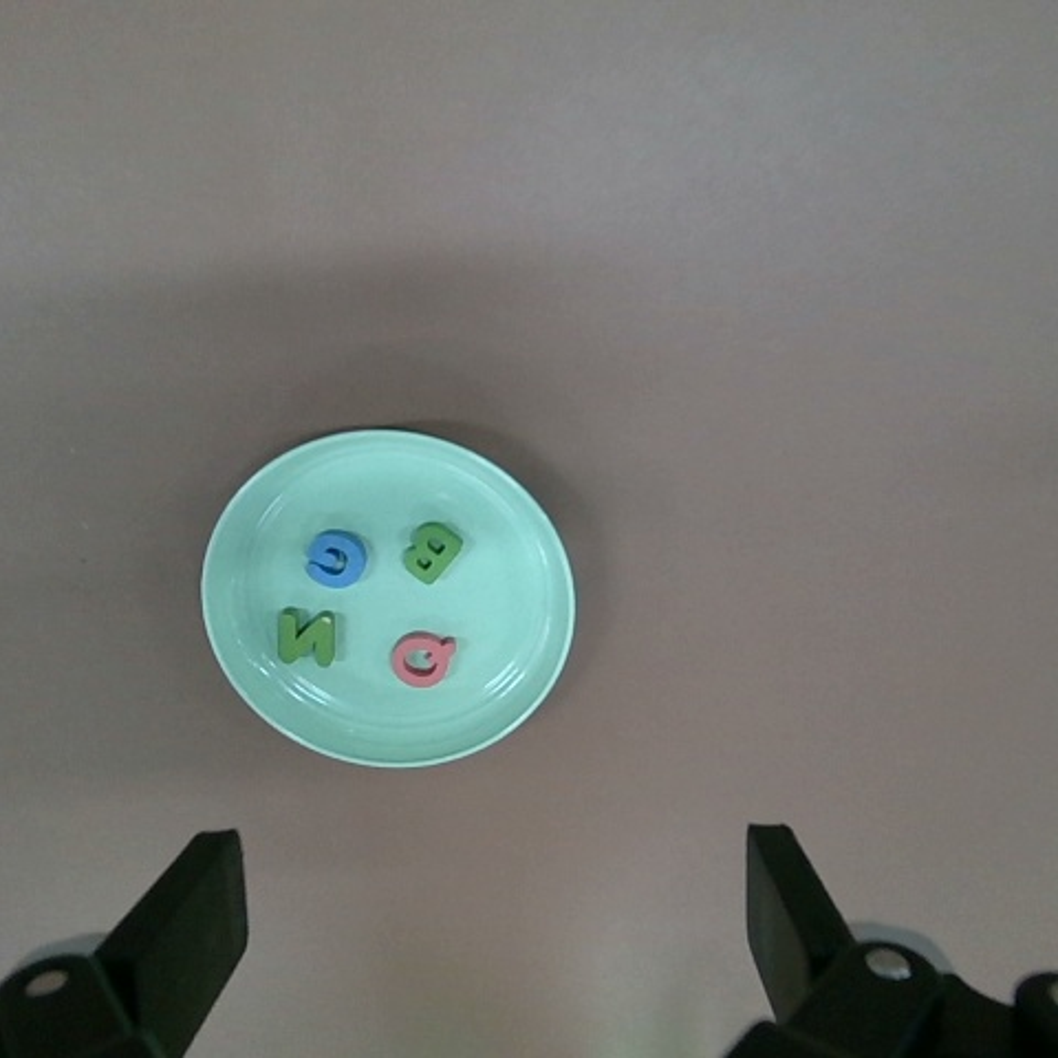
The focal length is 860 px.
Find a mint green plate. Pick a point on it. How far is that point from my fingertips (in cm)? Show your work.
Where the fingertips would meet: pixel (495, 843), depth ≈ 16.4 cm
Mint green plate: pixel (373, 483), depth ≈ 45.3 cm
Ahead = object depth - fingertip depth = 45.3 - 16.4 = 28.9 cm
Right of the fingertips ≈ -8.4 cm
Down from the fingertips ≈ -8.6 cm
Distance = sqrt(ahead^2 + right^2 + down^2) = sqrt(28.9^2 + (-8.4)^2 + (-8.6)^2) = 31.3 cm
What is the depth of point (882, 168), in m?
0.407
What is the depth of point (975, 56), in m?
0.391
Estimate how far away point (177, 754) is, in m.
0.515
